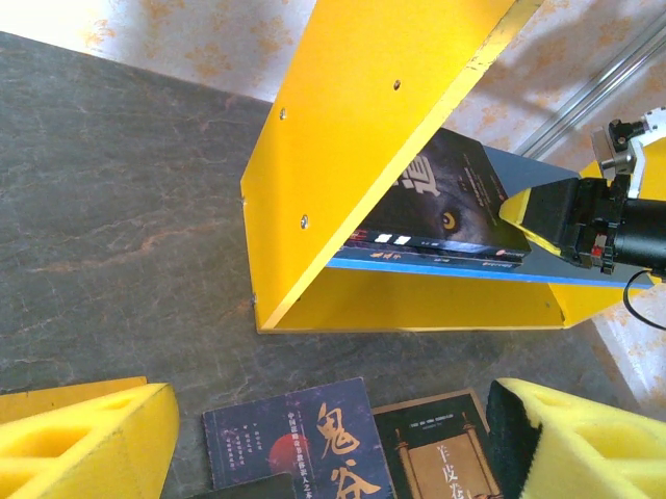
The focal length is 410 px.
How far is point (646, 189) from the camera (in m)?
0.550
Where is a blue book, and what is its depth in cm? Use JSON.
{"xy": [315, 436], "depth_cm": 35.3}
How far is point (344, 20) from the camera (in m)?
0.290
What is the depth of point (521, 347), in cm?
56.9
